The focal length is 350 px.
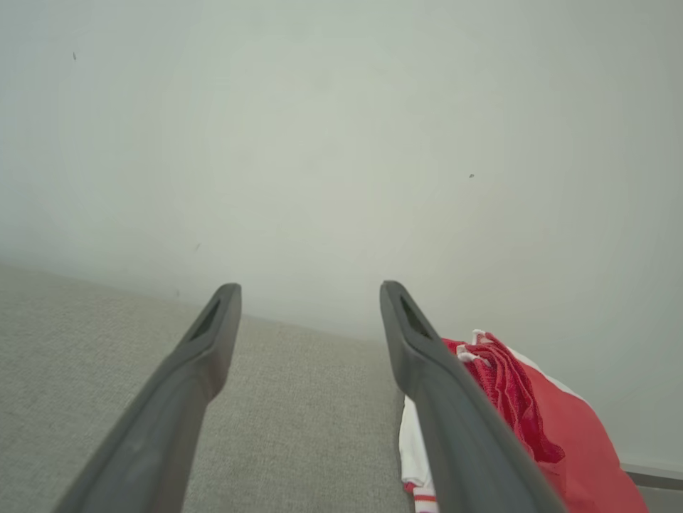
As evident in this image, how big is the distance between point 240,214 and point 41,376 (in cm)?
31.6

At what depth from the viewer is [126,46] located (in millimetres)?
423

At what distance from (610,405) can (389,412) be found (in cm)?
59.9

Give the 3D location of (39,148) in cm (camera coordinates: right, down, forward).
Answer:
(-43.5, -15.6, 46.6)

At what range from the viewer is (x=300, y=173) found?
490mm

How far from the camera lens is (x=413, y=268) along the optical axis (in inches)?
21.66

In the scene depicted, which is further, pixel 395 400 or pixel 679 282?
pixel 679 282

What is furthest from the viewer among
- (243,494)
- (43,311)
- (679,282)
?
(679,282)

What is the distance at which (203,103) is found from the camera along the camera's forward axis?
45.1cm

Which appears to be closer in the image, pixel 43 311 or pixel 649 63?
pixel 43 311

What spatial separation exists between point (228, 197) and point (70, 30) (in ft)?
0.945

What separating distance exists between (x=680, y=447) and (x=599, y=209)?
0.599m

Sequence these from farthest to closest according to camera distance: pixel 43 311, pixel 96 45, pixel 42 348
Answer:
1. pixel 96 45
2. pixel 43 311
3. pixel 42 348

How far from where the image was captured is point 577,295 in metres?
0.573

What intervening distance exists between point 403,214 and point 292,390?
0.306 meters

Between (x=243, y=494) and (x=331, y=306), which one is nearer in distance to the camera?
(x=243, y=494)

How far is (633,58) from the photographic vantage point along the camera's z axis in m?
0.443

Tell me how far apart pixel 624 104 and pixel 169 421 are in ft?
2.019

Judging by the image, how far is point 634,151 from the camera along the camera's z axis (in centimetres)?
48.9

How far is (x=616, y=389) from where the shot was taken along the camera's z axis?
0.654 metres

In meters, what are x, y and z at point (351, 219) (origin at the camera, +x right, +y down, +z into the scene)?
(0.015, -0.054, 0.517)

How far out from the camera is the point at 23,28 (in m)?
0.409

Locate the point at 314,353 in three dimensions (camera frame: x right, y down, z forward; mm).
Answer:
(-29, 101, 364)
